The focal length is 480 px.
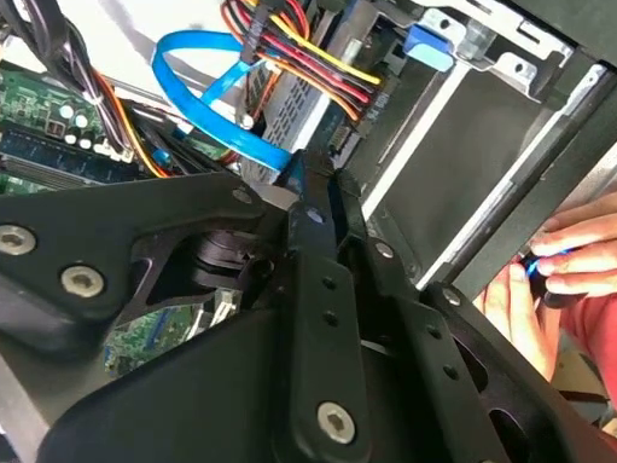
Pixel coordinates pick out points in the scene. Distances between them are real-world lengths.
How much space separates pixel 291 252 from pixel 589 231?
38.6cm

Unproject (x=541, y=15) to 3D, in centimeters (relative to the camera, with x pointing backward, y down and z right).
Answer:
(-15.0, -6.8, 7.3)

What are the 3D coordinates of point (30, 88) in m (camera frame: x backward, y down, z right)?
(-0.281, -0.087, -0.170)

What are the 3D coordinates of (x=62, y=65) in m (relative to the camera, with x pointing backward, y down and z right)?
(-0.219, -0.079, -0.117)

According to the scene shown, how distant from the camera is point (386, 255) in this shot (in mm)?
123

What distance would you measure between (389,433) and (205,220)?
0.171ft

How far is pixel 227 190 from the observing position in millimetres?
110

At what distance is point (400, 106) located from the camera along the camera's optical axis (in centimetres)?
18.3

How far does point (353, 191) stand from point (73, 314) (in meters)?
0.098

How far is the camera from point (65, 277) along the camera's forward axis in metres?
0.068

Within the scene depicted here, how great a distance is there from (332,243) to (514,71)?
0.114 m

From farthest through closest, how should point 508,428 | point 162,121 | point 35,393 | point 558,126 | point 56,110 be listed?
point 56,110 > point 162,121 > point 558,126 > point 508,428 > point 35,393

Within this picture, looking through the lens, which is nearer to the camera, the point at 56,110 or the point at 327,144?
the point at 327,144

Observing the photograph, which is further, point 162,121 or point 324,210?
point 162,121

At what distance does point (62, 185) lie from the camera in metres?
0.315

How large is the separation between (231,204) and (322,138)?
0.093 m

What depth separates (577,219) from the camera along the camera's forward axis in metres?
0.432

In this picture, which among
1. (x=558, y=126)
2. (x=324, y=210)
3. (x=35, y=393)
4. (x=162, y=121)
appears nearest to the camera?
(x=35, y=393)

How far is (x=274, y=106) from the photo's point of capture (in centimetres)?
24.0

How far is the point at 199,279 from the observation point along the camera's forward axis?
0.112 meters

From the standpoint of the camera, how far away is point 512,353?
11.0 cm

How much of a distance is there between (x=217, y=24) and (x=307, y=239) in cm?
23.6
